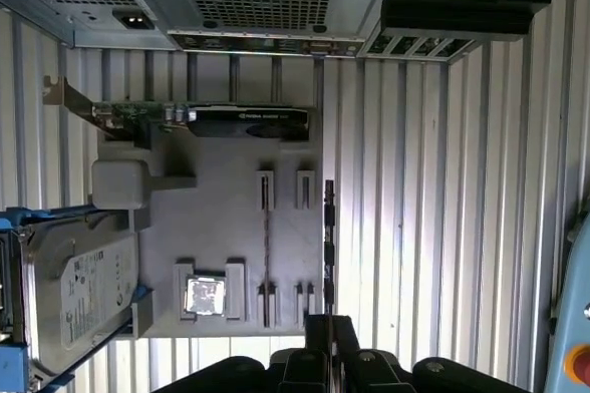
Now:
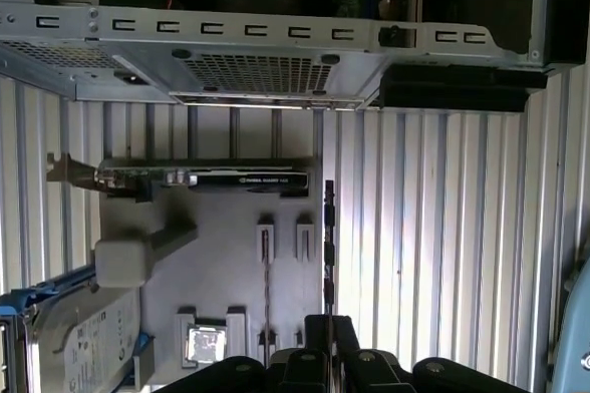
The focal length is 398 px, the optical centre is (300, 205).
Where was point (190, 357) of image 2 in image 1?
[188, 308]
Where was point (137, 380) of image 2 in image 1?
[136, 329]
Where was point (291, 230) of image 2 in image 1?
[291, 178]
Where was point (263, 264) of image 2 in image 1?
[263, 212]
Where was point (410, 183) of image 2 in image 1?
[412, 133]
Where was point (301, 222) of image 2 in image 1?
[302, 169]
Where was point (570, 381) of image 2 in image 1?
[573, 334]
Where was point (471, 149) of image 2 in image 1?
[473, 99]
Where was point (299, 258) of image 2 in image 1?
[299, 206]
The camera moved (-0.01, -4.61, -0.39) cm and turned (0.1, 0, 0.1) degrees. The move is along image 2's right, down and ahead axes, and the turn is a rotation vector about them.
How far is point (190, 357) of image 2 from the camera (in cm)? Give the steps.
Same point in image 1: (188, 308)
Lens distortion: small
Corrected for the turn = (188, 308) rotated by (-0.1, 0, -0.1) degrees = (188, 309)
Disparity in y = 309 - 357 = -48 px
Pixels from centre = 309 - 205 = 104 px
Depth = (focal length * move down - pixels from centre * move ahead) / disparity = (398 * (-4.61) - 104 * (-0.39)) / (-48) = (-1834.78 - (-40.56)) / (-48) = -1794.22 / (-48) = 37.4 cm
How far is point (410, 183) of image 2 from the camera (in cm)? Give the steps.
Same point in image 1: (412, 133)
Lens distortion: small
Corrected for the turn = (412, 133) rotated by (-0.1, 0, -0.1) degrees = (412, 134)
Disparity in y = 134 - 183 = -49 px
Pixels from centre = 134 - 205 = -71 px
Depth = (focal length * move down - pixels from centre * move ahead) / disparity = (398 * (-4.61) - (-71) * (-0.39)) / (-49) = (-1834.78 - 27.69) / (-49) = -1862.47 / (-49) = 38.0 cm
